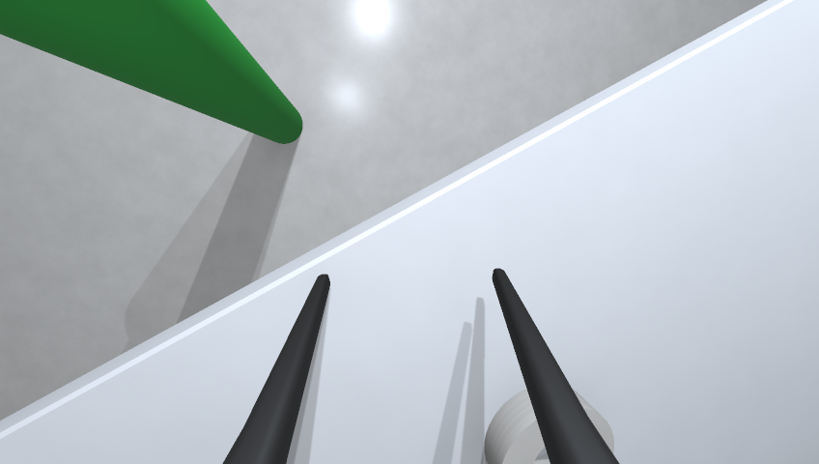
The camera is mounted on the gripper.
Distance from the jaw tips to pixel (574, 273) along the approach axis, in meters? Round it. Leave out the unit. 0.02
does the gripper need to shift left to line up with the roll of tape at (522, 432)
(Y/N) N
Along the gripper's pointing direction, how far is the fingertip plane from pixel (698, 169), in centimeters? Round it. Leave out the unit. 6
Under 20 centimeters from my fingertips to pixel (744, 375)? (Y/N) N
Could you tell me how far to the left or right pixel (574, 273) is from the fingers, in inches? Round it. 4 to the right
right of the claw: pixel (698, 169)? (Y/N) Y
